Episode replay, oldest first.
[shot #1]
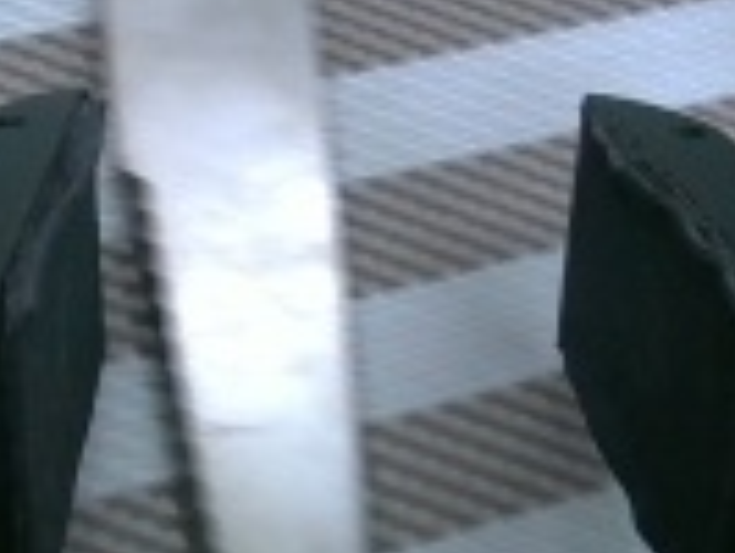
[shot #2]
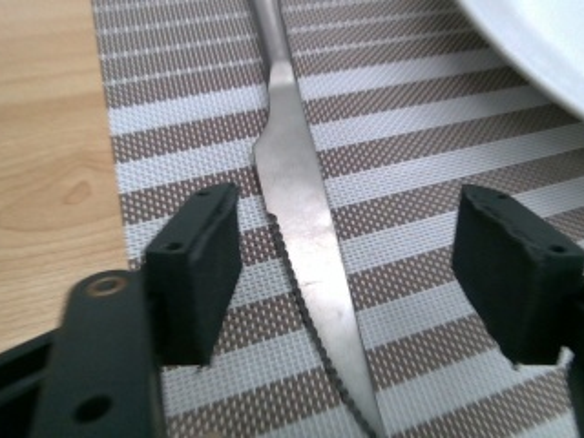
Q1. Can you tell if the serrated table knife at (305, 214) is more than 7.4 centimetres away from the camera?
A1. yep

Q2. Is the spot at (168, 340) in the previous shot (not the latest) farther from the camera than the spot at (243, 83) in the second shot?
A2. nope

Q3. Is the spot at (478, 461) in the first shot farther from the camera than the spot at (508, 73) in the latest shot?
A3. nope

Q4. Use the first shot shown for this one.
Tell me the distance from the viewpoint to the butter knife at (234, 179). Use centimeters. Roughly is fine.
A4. 12 centimetres

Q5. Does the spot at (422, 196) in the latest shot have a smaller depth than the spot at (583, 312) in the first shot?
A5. nope

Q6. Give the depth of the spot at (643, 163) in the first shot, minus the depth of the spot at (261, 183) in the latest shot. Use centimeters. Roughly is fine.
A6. -4 centimetres

